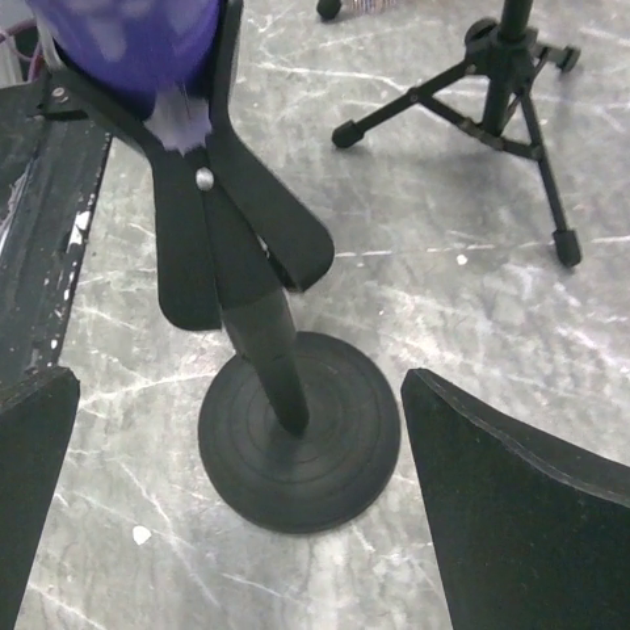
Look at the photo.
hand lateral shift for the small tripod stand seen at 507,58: right: 14.2 cm
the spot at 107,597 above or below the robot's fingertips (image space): below
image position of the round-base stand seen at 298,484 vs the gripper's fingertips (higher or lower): lower
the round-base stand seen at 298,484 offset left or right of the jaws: right: 2.7 cm
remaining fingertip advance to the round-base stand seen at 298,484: 4.0 cm
